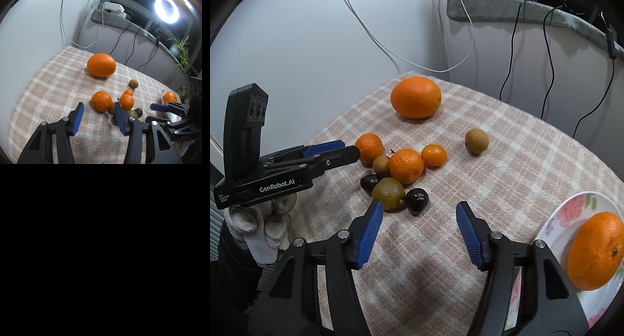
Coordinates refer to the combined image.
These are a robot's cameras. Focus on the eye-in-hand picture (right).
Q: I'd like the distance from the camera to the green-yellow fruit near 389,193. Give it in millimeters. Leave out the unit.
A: 149
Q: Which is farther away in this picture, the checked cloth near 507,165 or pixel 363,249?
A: checked cloth near 507,165
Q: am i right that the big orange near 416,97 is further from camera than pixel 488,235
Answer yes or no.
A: yes
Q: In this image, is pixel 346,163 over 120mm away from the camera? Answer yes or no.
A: yes
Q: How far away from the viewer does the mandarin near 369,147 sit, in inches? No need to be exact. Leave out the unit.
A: 7
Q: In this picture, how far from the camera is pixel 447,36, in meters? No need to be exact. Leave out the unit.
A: 0.36
